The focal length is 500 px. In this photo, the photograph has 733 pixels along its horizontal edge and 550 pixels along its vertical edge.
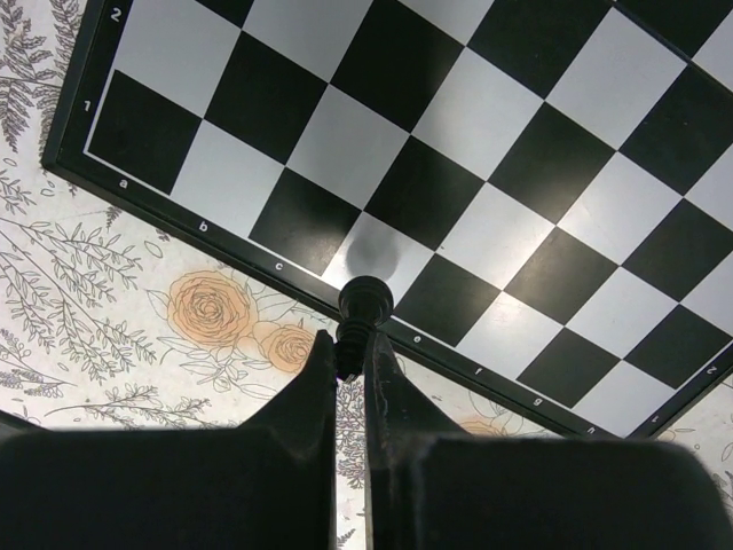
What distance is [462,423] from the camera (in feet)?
0.81

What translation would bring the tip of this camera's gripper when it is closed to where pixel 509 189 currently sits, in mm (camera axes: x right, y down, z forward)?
(53, -50, 27)

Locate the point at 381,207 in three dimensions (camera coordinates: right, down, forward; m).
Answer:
(0.005, -0.024, 0.179)

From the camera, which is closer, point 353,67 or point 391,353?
point 391,353

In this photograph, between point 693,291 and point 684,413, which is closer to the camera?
point 693,291

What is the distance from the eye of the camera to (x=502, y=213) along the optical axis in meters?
0.18

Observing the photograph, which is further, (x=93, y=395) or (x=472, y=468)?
(x=93, y=395)

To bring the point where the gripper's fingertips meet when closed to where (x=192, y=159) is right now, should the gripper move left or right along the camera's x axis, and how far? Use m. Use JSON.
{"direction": "left", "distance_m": 0.058}

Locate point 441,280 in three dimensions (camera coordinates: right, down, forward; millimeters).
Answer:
(29, 2, 192)

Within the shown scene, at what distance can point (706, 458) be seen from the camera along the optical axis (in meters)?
0.25

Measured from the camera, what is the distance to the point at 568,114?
164 mm

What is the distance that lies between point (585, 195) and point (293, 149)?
10.4 centimetres

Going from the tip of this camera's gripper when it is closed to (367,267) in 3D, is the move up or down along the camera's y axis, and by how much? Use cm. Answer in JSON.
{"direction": "up", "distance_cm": 2.3}

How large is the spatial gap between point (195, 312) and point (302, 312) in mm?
48

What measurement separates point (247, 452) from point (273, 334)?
0.20 meters

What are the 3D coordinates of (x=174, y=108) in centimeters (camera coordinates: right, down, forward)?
(-6.5, -5.6, 16.5)

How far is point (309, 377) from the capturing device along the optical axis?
4.00 inches

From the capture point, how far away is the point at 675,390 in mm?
215

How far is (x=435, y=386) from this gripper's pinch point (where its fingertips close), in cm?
9.9

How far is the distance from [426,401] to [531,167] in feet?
0.37

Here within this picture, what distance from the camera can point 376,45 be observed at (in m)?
0.16

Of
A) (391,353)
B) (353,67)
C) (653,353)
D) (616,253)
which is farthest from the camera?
(653,353)

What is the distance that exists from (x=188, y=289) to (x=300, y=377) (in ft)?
0.43

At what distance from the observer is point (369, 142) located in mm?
169

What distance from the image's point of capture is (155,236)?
0.670ft

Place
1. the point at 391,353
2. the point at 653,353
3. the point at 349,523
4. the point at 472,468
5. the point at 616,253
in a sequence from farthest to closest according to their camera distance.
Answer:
the point at 653,353 → the point at 616,253 → the point at 391,353 → the point at 349,523 → the point at 472,468

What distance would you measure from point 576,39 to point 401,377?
0.12 m
